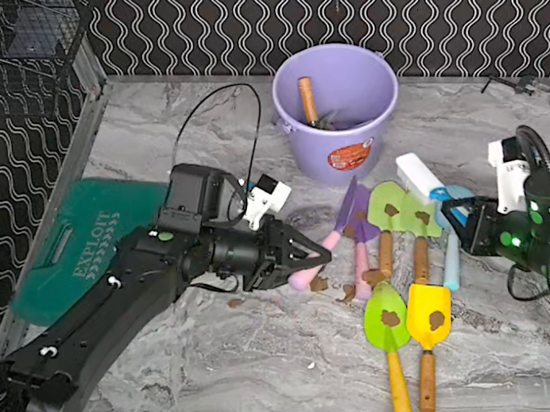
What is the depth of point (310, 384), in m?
0.85
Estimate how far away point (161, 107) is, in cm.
118.9
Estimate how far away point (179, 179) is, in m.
0.68
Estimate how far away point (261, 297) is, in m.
0.94
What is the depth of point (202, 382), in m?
0.86
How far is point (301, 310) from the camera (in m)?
0.93
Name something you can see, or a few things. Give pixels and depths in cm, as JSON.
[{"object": "lime front trowel wooden handle", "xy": [306, 93], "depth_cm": 104.0}, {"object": "yellow square trowel", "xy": [428, 306], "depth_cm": 91.5}, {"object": "green plastic tool case", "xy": [85, 238], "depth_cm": 94.0}]
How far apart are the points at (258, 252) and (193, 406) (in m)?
0.28
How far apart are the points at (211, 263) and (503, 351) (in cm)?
46.1
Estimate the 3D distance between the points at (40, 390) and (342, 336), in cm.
52.5
